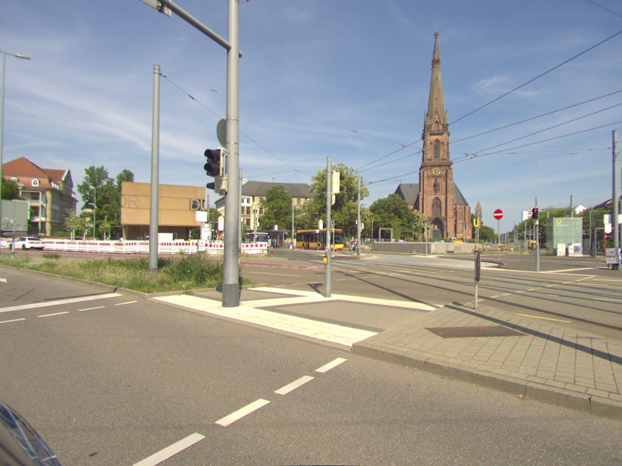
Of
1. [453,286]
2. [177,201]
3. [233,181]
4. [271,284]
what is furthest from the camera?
[177,201]

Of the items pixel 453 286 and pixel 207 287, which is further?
pixel 453 286

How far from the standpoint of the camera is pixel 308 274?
16.8m

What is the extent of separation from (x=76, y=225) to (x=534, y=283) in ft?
193

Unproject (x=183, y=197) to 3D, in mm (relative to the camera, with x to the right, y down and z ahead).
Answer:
(-15271, -4089, 46973)

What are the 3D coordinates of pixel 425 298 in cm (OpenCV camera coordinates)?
(290, 163, 979)

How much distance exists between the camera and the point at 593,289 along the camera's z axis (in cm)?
1146

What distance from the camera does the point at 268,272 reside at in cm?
1778

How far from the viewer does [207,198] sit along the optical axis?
169 ft

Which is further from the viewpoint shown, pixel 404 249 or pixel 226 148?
pixel 404 249

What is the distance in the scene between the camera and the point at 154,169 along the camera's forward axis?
1337 cm

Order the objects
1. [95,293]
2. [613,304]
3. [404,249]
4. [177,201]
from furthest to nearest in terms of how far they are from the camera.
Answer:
[404,249] > [177,201] > [95,293] > [613,304]

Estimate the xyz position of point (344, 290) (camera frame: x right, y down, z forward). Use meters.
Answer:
(0.98, 1.65, 11.38)

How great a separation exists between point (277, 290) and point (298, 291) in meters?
0.62

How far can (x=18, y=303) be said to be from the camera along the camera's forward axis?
867cm

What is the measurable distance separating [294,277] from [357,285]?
11.5 feet

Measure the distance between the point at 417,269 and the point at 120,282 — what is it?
47.7 ft

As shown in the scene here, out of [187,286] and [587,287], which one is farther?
[587,287]

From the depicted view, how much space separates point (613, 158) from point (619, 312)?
18.4 m

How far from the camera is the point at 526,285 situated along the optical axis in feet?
42.3

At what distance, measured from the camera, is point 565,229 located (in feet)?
137

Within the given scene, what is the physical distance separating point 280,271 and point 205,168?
11.0 metres

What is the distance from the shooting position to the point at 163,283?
10642 millimetres
